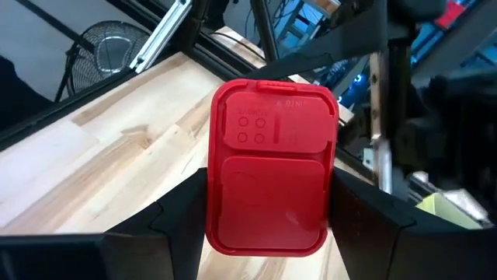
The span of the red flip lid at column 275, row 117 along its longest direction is 6.6cm.
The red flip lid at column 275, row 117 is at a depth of 9.4cm.
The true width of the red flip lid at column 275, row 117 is 4.7cm.
